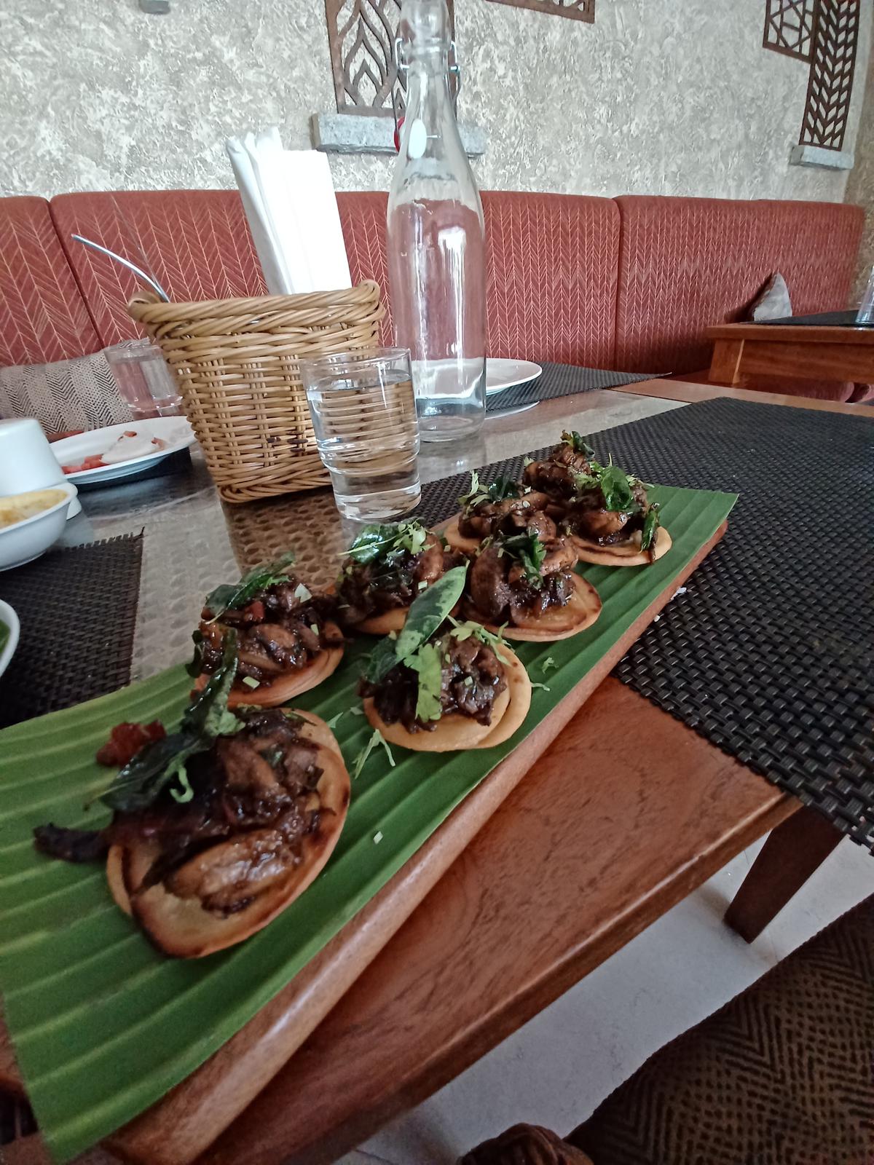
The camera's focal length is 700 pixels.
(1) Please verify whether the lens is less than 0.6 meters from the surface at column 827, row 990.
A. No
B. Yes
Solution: B. Yes
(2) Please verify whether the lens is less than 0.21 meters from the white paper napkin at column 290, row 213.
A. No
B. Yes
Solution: A. No
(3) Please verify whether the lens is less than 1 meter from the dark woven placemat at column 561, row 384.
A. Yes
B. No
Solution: A. Yes
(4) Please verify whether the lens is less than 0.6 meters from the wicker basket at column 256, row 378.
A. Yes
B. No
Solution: A. Yes
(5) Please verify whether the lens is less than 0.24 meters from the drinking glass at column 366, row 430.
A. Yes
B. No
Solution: B. No
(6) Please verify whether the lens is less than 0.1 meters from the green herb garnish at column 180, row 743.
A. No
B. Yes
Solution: A. No
